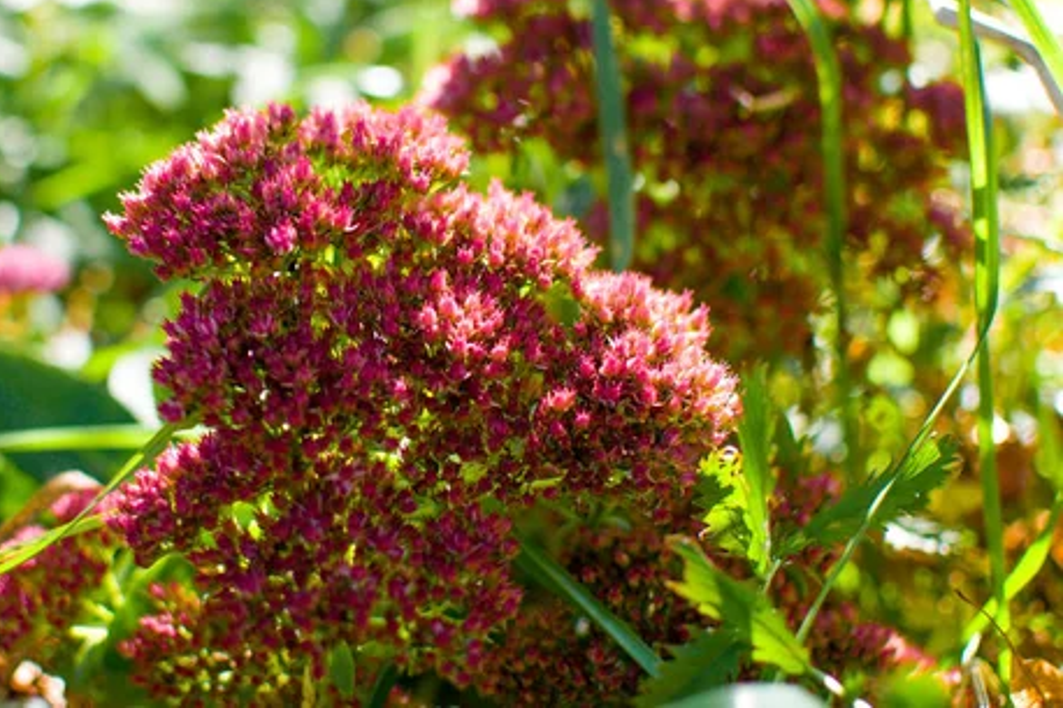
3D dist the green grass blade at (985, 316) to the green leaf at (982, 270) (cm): 1.9
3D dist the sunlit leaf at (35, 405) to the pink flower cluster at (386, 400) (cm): 21.2
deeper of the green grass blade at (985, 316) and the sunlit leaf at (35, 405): sunlit leaf
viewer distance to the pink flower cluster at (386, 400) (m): 0.455
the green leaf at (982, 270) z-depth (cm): 50.2
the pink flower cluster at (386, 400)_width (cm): 13.1
